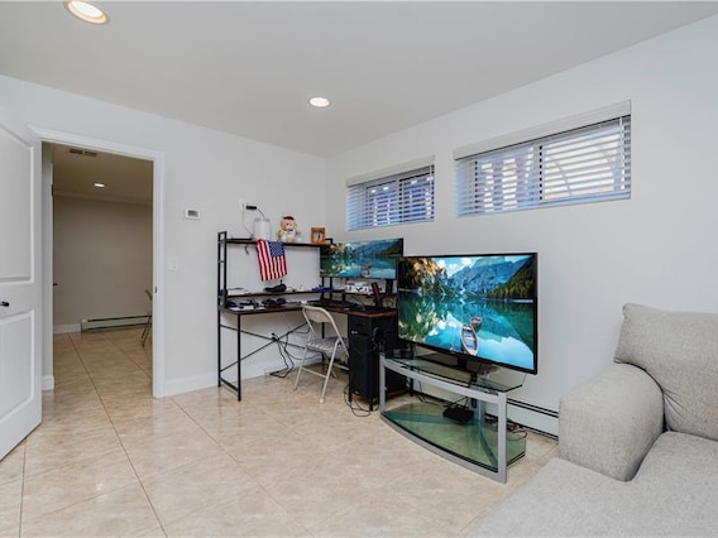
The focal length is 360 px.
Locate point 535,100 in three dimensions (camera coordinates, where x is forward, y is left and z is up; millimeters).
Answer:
(2433, -1195, 1142)

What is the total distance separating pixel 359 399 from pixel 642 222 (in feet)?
7.72

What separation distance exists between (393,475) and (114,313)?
652 cm

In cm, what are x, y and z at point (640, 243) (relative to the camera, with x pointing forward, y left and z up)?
(199, -157, 14)

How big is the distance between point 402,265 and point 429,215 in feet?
2.36

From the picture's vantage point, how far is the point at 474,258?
225cm

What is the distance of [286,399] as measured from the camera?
10.2 feet

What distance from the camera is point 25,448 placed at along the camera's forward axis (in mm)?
2273

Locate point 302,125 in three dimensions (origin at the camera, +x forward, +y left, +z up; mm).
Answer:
(3326, 508, 1306)

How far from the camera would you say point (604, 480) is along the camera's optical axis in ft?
3.95

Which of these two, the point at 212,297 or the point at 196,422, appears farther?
the point at 212,297

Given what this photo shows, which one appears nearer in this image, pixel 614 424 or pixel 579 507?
pixel 579 507

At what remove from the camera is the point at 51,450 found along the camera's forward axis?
226cm

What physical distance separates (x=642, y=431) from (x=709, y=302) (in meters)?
0.87

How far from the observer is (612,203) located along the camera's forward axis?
2.09 metres

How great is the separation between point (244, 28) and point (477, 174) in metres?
1.90

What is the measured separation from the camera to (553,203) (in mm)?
2417

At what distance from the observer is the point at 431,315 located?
8.25 ft

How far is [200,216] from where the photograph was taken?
3425 millimetres

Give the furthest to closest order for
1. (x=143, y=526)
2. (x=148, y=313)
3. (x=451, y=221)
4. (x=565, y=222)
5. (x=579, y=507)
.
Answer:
1. (x=148, y=313)
2. (x=451, y=221)
3. (x=565, y=222)
4. (x=143, y=526)
5. (x=579, y=507)

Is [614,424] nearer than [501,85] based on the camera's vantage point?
Yes

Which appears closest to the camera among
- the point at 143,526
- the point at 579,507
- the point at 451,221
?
the point at 579,507

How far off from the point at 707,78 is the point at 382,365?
2.47 metres
